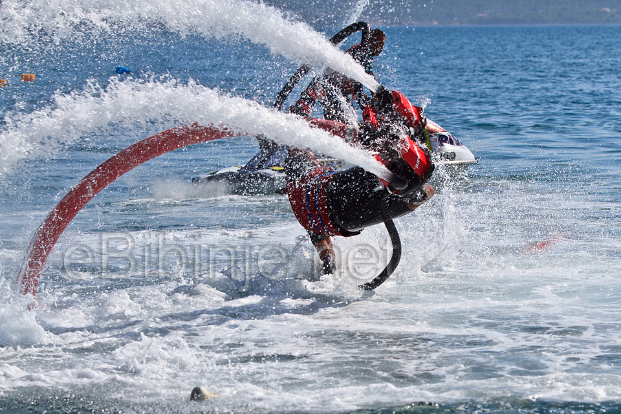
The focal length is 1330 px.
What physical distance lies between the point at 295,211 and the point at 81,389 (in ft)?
14.5

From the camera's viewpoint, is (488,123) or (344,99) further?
(488,123)

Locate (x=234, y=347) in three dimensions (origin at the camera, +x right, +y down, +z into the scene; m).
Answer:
(-0.52, 0.97, 9.14)

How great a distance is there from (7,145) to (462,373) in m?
4.59

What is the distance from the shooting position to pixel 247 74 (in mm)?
74812

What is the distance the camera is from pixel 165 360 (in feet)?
28.1

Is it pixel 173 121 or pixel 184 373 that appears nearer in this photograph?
pixel 184 373

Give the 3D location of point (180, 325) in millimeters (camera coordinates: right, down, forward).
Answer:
(-982, 899, 10039)

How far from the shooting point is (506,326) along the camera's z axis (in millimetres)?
9516

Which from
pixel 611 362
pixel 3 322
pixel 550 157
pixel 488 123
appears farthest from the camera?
pixel 488 123

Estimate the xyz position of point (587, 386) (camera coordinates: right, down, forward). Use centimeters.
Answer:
(156, 102, 750)

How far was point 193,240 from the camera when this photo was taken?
1545cm

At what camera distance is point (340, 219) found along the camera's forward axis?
11367 mm

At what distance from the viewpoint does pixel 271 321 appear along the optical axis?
1021cm

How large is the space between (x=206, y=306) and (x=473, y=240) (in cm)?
472

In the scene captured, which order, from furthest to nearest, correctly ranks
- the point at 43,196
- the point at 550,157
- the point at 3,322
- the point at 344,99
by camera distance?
the point at 550,157, the point at 43,196, the point at 344,99, the point at 3,322

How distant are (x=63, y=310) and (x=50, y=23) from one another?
7059 cm

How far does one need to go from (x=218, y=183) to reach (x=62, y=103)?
1017cm

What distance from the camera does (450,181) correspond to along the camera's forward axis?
877 inches

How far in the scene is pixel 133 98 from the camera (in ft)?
35.0

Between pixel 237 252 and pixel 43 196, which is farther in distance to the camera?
pixel 43 196

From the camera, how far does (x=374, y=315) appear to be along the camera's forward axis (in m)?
10.3

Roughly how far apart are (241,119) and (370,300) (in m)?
2.00
